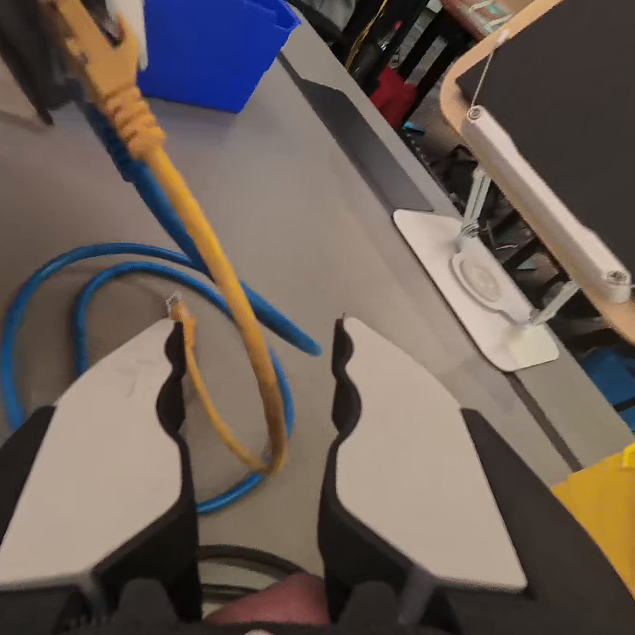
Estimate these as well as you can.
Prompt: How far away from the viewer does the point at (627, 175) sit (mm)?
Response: 391 millimetres

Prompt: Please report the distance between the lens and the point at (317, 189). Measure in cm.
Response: 48.8 centimetres

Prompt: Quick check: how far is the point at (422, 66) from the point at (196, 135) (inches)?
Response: 151.7 inches

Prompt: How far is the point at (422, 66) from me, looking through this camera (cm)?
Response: 373.6 centimetres

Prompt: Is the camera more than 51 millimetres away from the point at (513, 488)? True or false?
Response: true

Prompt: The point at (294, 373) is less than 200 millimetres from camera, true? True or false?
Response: false

